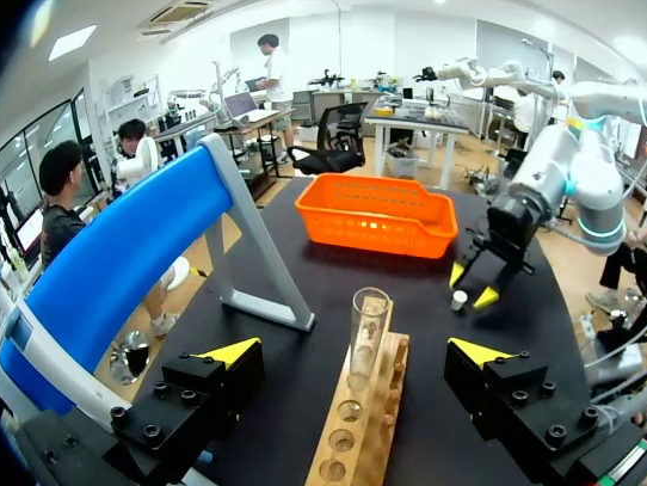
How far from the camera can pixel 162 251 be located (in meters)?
0.17

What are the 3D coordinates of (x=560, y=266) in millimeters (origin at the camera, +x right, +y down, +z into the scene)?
(1768, 169, 1279)

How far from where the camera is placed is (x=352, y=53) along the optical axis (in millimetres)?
3858

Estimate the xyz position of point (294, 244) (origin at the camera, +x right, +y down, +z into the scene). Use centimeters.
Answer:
(-5.9, 0.2, 51.3)

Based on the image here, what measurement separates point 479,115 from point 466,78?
3.43 m

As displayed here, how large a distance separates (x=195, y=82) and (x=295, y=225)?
561.9cm

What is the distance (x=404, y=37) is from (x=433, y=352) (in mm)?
5157

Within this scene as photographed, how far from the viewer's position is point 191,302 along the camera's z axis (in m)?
0.41

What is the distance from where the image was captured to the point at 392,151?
7.835ft

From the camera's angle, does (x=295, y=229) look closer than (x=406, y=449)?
No

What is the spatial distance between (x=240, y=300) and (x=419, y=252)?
324 mm

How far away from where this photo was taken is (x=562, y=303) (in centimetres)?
30.7

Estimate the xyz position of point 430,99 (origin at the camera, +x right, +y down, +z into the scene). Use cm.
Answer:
(101.6, -144.1, 206.4)

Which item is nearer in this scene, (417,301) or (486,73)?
(417,301)

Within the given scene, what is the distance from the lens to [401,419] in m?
0.24

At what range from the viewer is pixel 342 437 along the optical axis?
17.2 cm

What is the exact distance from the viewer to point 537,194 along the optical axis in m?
0.28

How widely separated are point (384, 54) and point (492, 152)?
2.66 m

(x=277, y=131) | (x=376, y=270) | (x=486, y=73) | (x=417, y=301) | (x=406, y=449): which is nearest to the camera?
(x=406, y=449)

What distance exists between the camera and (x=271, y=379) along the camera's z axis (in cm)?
29.8

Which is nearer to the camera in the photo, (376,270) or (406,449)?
(406,449)

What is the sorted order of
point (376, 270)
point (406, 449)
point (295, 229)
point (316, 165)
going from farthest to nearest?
point (316, 165), point (295, 229), point (376, 270), point (406, 449)

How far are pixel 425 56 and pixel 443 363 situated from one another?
5078 millimetres
